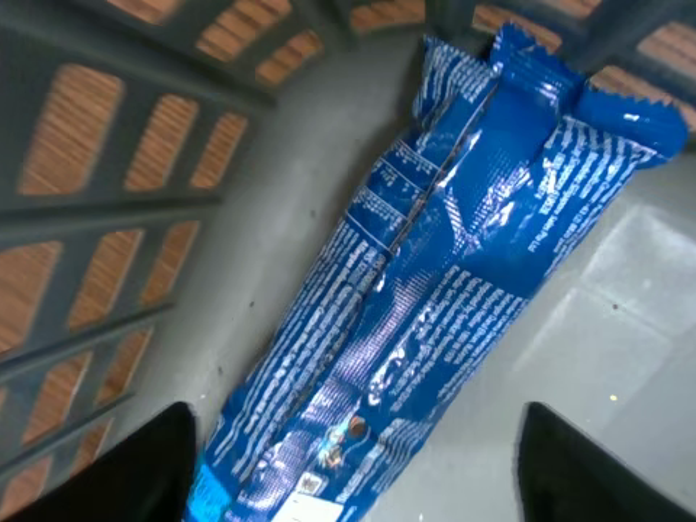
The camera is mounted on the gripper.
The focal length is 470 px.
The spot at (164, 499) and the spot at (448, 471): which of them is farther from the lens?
spot at (448, 471)
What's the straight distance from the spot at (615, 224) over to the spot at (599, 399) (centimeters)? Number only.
5.5
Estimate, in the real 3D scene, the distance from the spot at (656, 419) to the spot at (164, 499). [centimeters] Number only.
14.2
